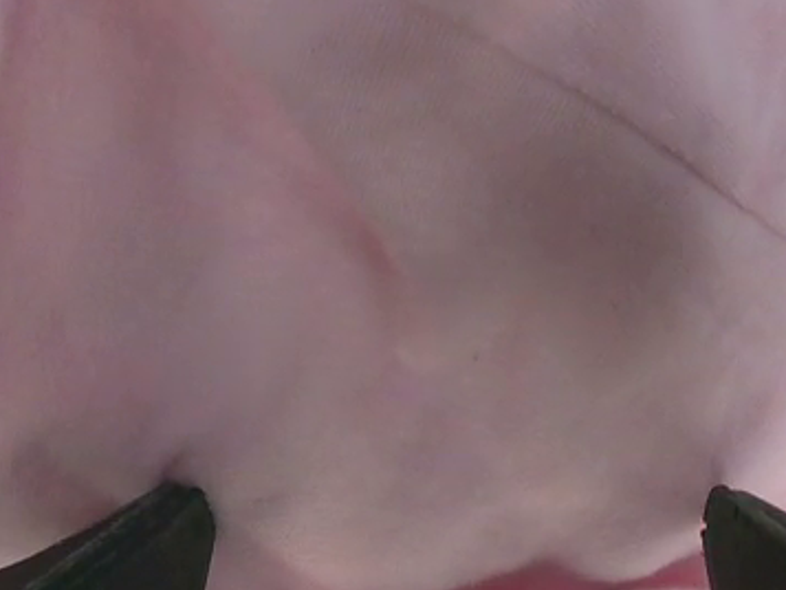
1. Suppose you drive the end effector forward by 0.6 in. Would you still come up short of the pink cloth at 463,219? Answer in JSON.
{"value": true}
